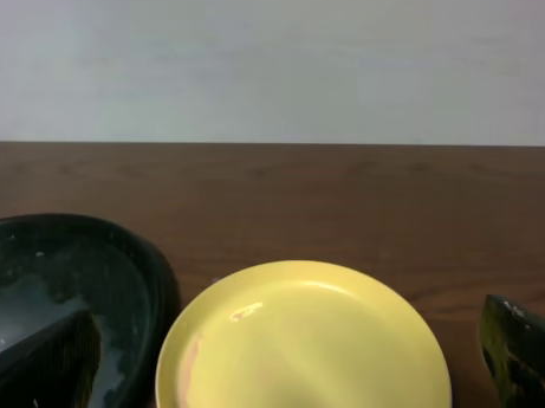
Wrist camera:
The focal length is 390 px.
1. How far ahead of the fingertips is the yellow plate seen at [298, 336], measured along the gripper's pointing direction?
about 14.8cm
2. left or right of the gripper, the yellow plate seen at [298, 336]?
right
